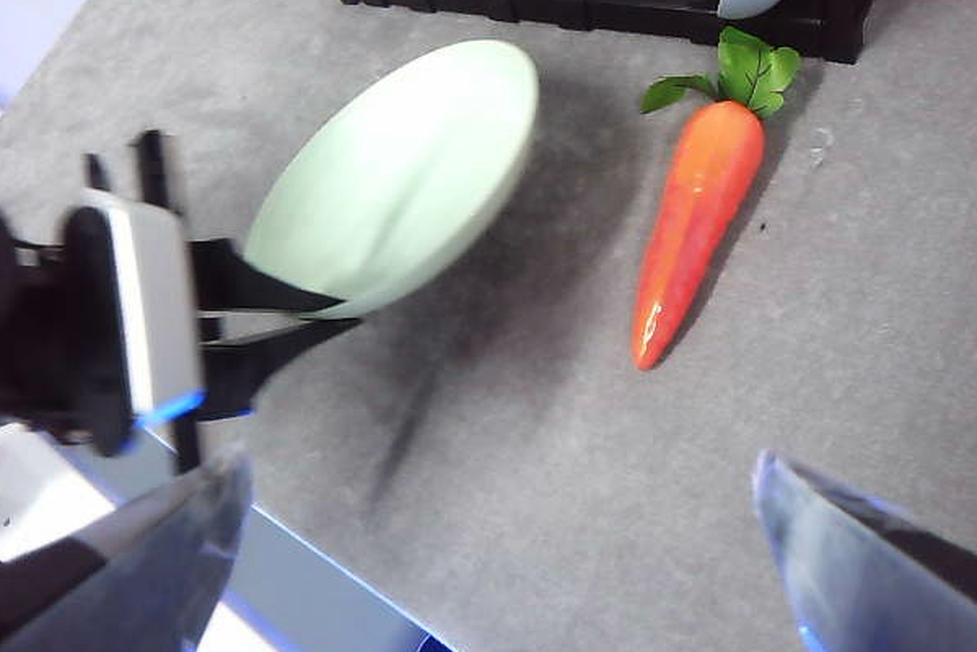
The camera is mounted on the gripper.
Question: How far ahead of your fingertips is the orange-red toy carrot at (691, 225), counting only the way the gripper faces? Tell me briefly.
Answer: Around 24.1 centimeters to go.

Question: how much left or right till im lined up with the orange-red toy carrot at (691, 225)
Tell me briefly.
Answer: Maybe 9.0 centimeters to the right.

